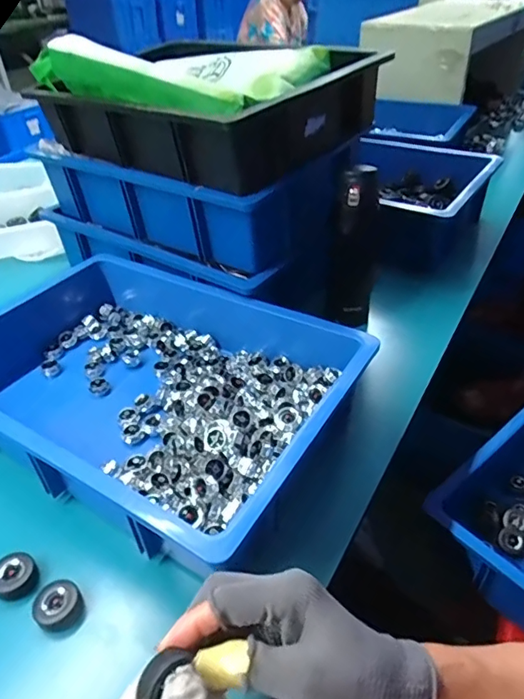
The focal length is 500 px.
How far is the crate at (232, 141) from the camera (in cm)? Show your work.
Edges: (24, 96), (374, 110)
Actual span ≈ 48.6 cm
Span in pixels = √((374 - 24)² + (110 - 96)²) = 350 px
Distance = focal length × actual span / span in pixels = 500 × 48.6 / 350 = 69.4 cm
